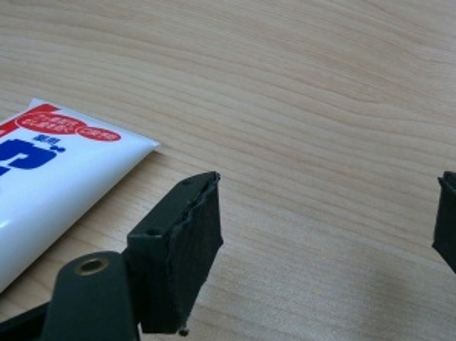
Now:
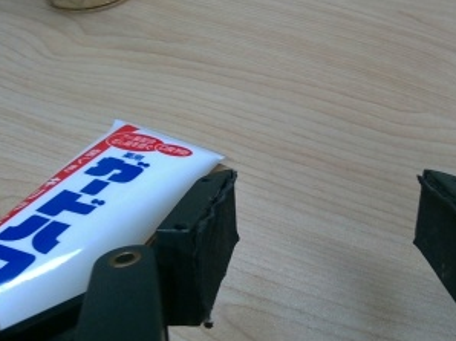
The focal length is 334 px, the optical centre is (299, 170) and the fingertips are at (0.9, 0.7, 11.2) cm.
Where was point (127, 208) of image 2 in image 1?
[32, 198]
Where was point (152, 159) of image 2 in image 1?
[69, 143]
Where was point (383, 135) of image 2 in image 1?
[339, 125]
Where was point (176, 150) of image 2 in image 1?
[102, 134]
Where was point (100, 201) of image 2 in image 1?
out of view
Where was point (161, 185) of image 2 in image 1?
[79, 173]
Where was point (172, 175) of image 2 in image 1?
[93, 161]
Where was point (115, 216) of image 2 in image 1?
[14, 207]
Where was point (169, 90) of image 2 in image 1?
[104, 70]
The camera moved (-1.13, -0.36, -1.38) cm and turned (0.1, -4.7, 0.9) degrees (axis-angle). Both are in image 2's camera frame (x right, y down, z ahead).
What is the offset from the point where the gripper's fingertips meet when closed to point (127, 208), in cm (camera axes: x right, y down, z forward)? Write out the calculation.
Match in image 1: (32, 198)
Lens distortion: small
Without the rotation = (32, 198) rotated by (-0.1, 4.7, -0.9) degrees = (75, 201)
Shift in x = 75 − 127 = -52 px
Pixels from centre = 75 − 299 = -224 px
Depth = (focal length × move right − pixels from centre × move ahead) / shift = (334 × (-1.13) − (-224) × (-1.38)) / (-52) = (-377.42 − 309.12) / (-52) = -686.54 / (-52) = 13.2 cm
Right of the camera = (x − centre x) × depth / focal length = (127 − 299) × 13.2 / 334 = -6.8 cm
Down from the camera = (y − centre y) × depth / focal length = (208 − 170) × 13.2 / 334 = 1.5 cm
From the fingertips = (right, down, depth) − fingertips = (-6.8, 1.5, 13.2) − (0.9, 0.7, 11.2) = (-7.7, 0.8, 2.0) cm
Is that point where the fingertips would close? no
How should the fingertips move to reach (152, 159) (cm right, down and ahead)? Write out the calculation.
Match in image 1: (69, 143)
Lens distortion: small
Without the rotation = (69, 143) rotated by (-0.1, 4.7, -0.9) degrees = (107, 148)
Shift in x = 107 − 152 = -45 px
Pixels from centre = 107 − 299 = -192 px
Depth = (focal length × move right − pixels from centre × move ahead) / shift = (334 × (-1.13) − (-192) × (-1.38)) / (-45) = (-377.42 − 264.96) / (-45) = -642.38 / (-45) = 14.3 cm
Right of the camera = (x − centre x) × depth / focal length = (152 − 299) × 14.3 / 334 = -6.3 cm
Down from the camera = (y − centre y) × depth / focal length = (159 − 170) × 14.3 / 334 = -0.5 cm
From the fingertips = (right, down, depth) − fingertips = (-6.3, -0.5, 14.3) − (0.9, 0.7, 11.2) = (-7.2, -1.2, 3.1) cm
Is that point where the fingertips would close? no
